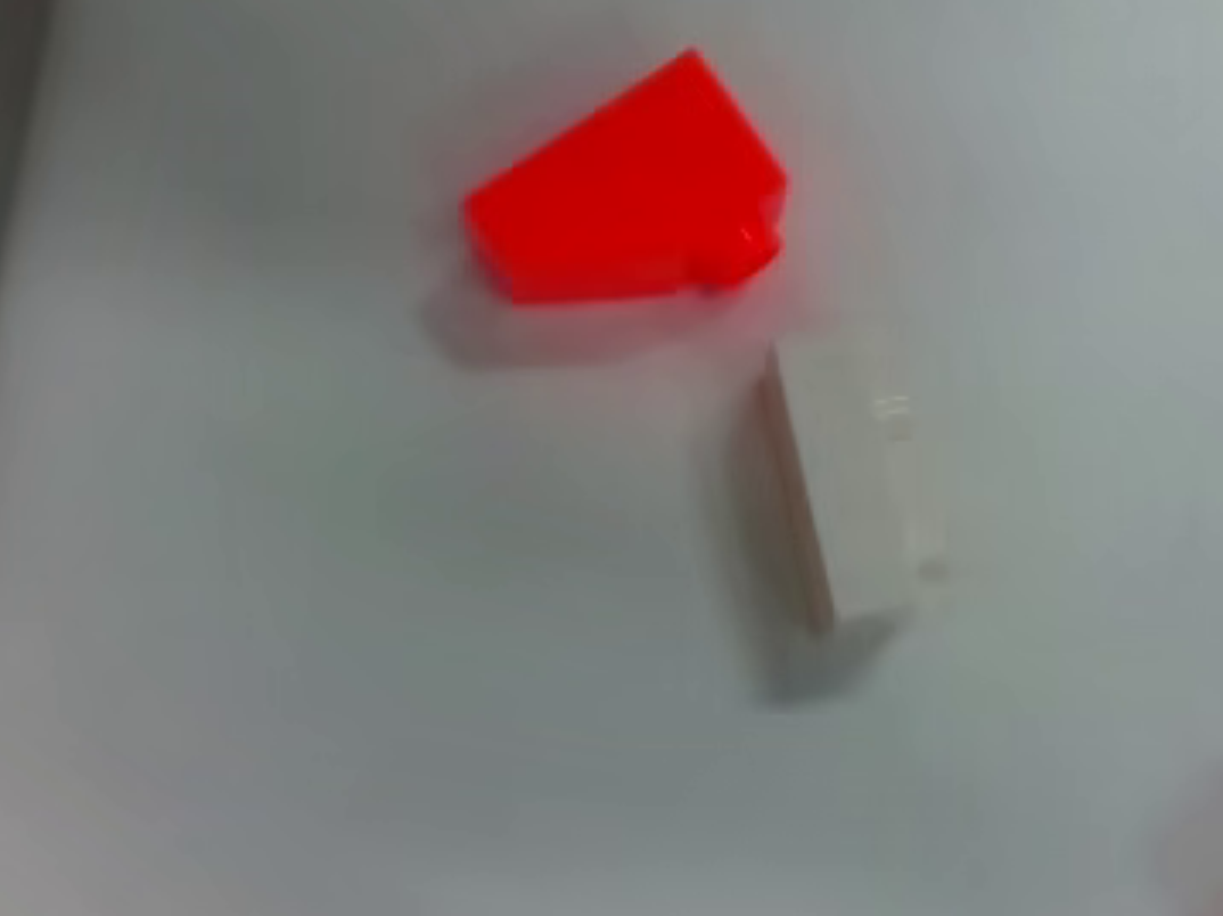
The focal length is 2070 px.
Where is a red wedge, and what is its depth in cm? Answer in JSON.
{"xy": [630, 186], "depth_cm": 22.8}
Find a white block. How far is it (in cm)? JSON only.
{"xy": [852, 487], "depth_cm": 22.1}
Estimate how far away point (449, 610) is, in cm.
23.3
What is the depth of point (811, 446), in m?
0.222
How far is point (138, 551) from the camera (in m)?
0.235
